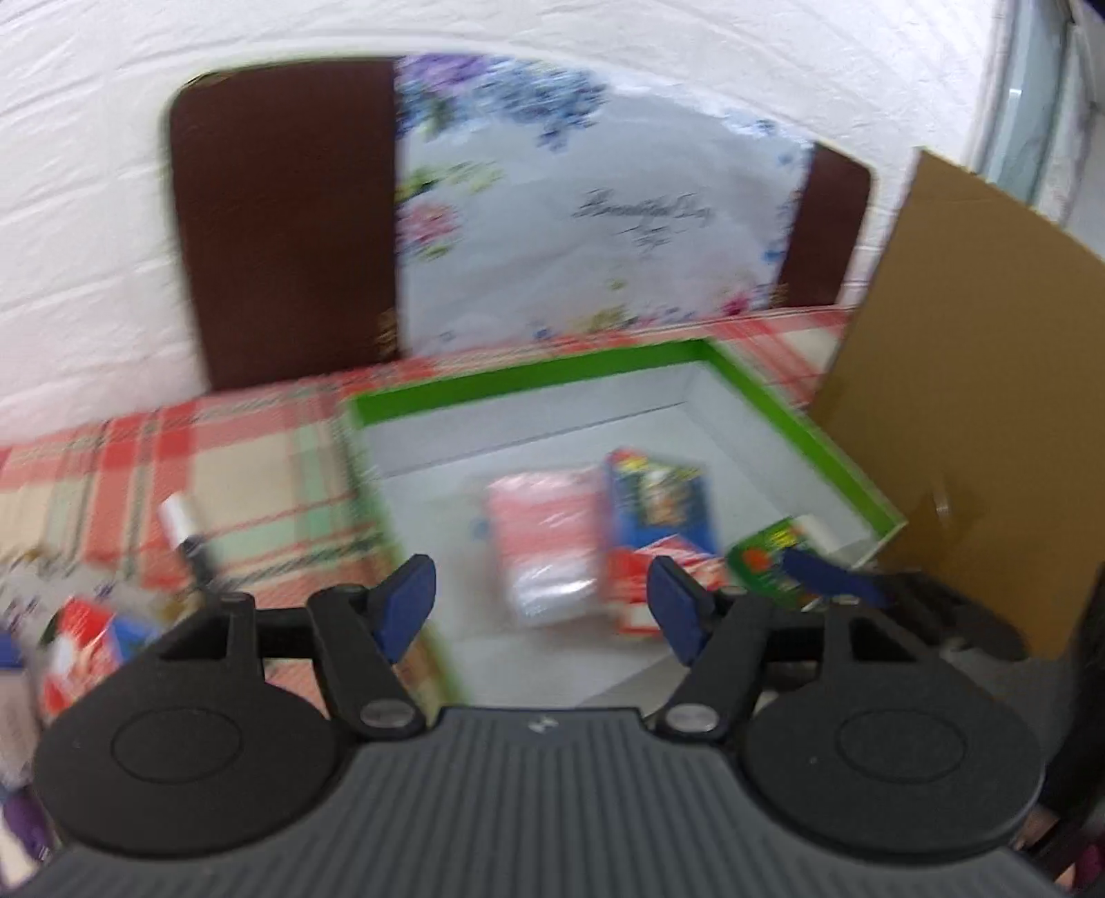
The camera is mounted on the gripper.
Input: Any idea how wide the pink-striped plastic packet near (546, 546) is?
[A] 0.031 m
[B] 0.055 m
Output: B
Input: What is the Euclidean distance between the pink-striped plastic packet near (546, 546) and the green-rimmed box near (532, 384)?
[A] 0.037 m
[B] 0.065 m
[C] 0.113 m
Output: C
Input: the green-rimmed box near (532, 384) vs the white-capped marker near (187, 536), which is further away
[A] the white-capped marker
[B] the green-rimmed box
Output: B
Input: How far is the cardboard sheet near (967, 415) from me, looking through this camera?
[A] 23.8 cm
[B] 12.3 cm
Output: A
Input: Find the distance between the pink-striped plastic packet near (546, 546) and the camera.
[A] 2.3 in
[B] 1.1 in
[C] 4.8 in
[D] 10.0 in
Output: D
